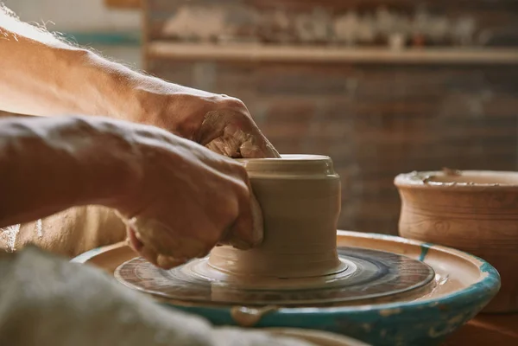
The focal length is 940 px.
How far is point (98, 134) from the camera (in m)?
0.763
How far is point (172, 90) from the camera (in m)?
1.029
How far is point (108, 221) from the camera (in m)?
1.192
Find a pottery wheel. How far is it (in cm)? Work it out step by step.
Location: (285, 291)
Edge pixels: (119, 281), (432, 278)
Size in pixels = sqrt((432 - 119)**2 + (281 - 278)**2) = 313 px
True size ~ 29.5 cm
Depth = focal length * true size / size in pixels = 940 * 29.5 / 313 = 88.6 cm
